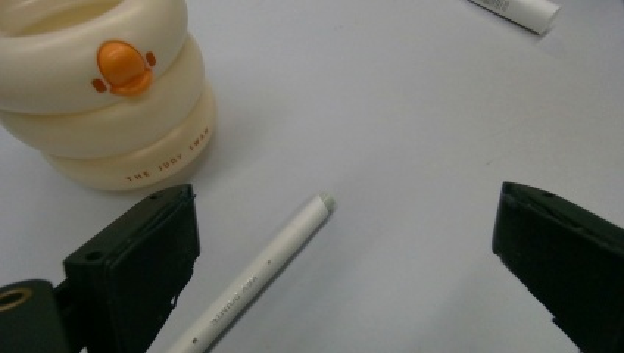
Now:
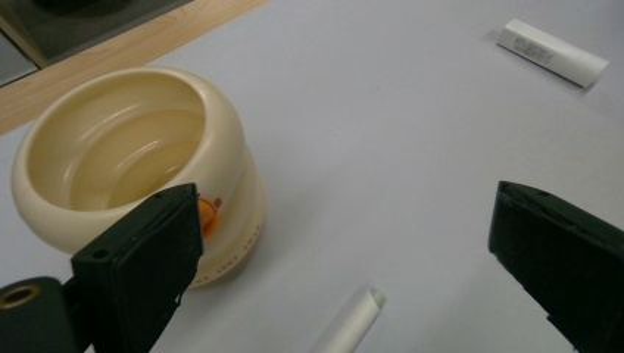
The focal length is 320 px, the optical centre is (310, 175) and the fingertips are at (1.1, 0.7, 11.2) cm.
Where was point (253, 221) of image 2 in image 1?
[201, 121]
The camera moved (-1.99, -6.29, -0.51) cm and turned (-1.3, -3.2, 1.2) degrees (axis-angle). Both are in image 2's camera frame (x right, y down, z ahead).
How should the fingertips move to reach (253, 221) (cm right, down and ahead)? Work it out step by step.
Match in image 1: (201, 121)
Lens distortion: small
Without the rotation = (201, 121) rotated by (1.3, 3.2, -1.2) degrees = (219, 117)
Disparity in y = 117 - 221 = -104 px
Pixels from centre = 117 - 175 = -58 px
Depth = (focal length · move down - pixels from centre · move ahead) / disparity = (320 · (-6.29) - (-58) · (-0.51)) / (-104) = (-2012.8 - 29.58) / (-104) = -2042.38 / (-104) = 19.6 cm
Right of the camera = (x - centre x) · depth / focal length = (253 - 310) · 19.6 / 320 = -3.5 cm
Down from the camera = (y - centre y) · depth / focal length = (221 - 175) · 19.6 / 320 = 2.8 cm
Offset = (right, down, depth) - fingertips = (-3.5, 2.8, 19.6) - (1.1, 0.7, 11.2) = (-4.6, 2.1, 8.4) cm
Between the fingers? no
